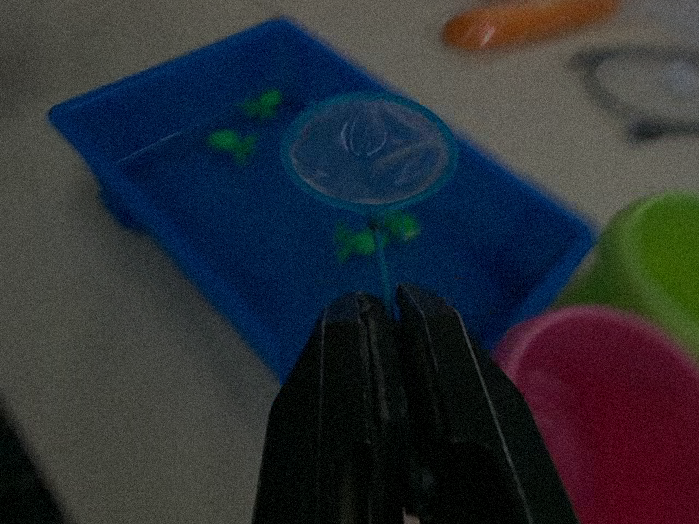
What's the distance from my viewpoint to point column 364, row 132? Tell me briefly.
I'd estimate 19cm.

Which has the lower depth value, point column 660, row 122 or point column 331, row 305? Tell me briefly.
Point column 331, row 305.

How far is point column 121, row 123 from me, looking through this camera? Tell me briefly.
30cm from the camera.

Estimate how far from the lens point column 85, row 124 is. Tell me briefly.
29cm, roughly.

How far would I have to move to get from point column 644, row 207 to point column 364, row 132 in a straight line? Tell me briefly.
Somewhere around 16cm.

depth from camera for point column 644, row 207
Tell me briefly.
Roughly 23cm from the viewpoint.

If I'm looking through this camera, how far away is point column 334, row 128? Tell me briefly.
It's about 19cm away.

